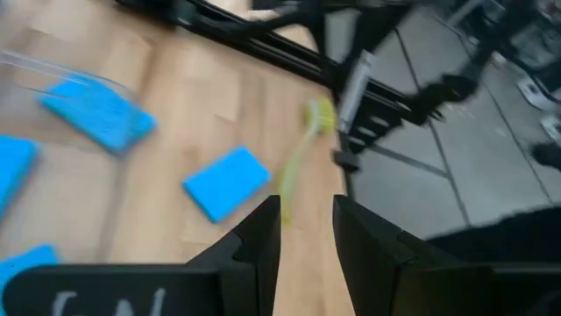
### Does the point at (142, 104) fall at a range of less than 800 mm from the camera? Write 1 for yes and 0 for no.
1

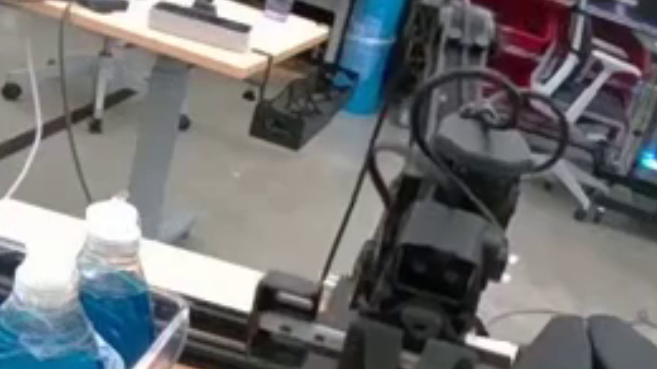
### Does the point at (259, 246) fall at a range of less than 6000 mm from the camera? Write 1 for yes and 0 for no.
1

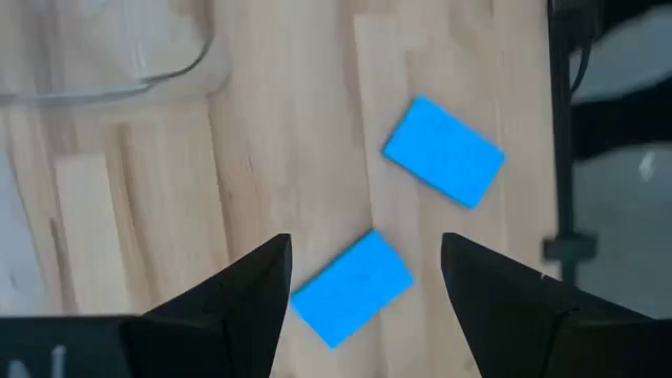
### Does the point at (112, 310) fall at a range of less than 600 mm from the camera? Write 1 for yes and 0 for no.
1

